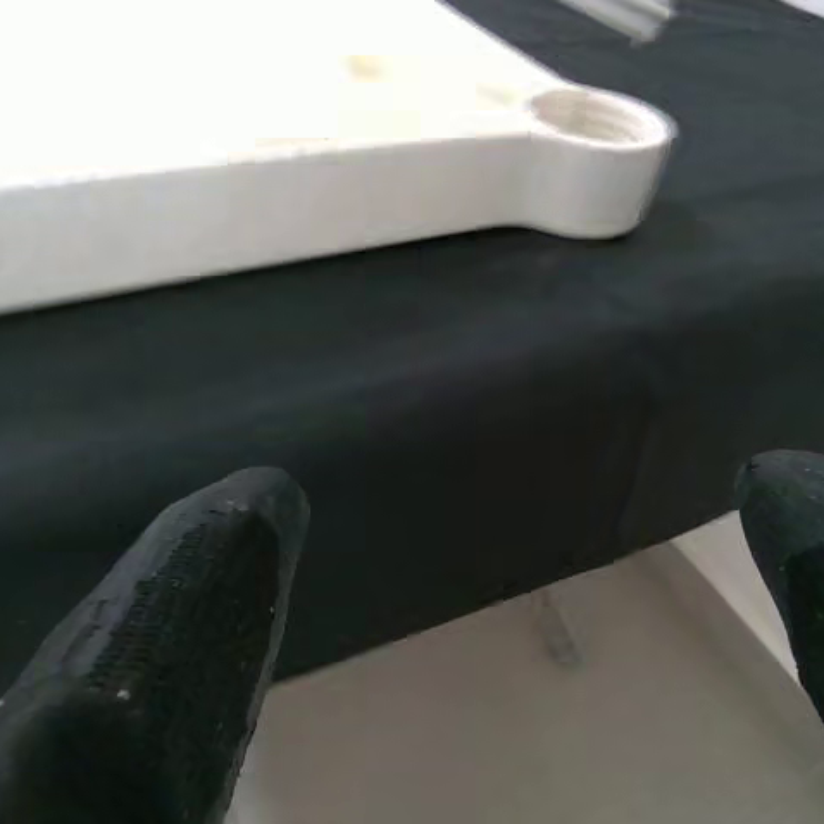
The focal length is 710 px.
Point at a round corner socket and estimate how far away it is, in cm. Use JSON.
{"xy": [600, 145], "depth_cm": 23.6}
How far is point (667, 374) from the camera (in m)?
0.24
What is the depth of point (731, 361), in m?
0.25
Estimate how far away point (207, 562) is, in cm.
7.1
